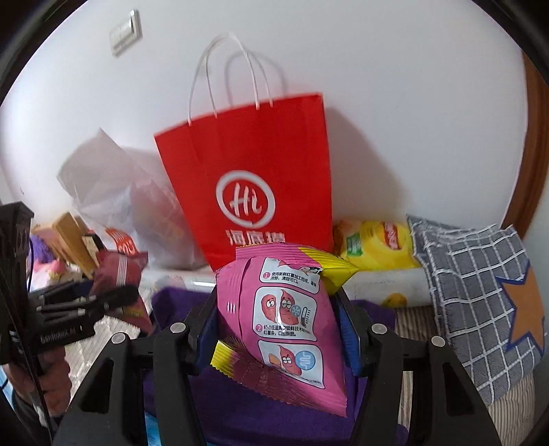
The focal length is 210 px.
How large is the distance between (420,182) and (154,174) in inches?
20.73

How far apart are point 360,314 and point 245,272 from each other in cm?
5.7

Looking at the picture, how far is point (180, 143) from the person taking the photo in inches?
9.24

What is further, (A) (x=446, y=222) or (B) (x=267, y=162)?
(A) (x=446, y=222)

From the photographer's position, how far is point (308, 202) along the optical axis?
253 millimetres

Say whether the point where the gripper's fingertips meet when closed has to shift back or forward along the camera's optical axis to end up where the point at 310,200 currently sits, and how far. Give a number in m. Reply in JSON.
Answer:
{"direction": "forward", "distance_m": 0.122}

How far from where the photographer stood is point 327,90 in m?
0.253

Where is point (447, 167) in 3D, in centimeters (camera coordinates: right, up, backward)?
(30.3, 11.8, -27.7)

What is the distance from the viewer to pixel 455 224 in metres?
0.340

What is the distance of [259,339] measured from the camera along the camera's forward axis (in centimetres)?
8.0

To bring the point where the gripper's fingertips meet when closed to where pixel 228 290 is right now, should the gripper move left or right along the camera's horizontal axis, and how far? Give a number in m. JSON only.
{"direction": "left", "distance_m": 0.025}

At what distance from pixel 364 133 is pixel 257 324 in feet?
1.032

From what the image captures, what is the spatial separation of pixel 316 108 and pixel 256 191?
0.413 feet

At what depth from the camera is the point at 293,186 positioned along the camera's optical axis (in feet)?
0.800

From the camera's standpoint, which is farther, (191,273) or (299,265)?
(191,273)

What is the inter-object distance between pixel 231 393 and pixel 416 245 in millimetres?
362

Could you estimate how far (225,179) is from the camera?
0.260 m

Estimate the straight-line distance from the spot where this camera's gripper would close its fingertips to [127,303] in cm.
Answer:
14.0

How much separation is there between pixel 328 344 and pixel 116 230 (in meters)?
0.407

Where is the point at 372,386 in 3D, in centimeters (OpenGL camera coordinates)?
(2.8, -4.6, -4.7)

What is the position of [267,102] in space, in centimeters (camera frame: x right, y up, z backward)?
(-1.1, 13.3, -18.5)

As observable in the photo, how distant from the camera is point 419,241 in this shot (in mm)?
303

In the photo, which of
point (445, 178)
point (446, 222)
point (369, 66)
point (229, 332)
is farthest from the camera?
point (446, 222)

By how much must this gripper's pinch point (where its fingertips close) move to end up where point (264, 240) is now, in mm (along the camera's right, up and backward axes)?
(-21, 26, -181)

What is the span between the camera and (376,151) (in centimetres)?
29.9

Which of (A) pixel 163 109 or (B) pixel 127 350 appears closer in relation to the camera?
(B) pixel 127 350

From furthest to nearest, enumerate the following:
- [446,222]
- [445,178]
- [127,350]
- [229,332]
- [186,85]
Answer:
[446,222] → [445,178] → [186,85] → [229,332] → [127,350]
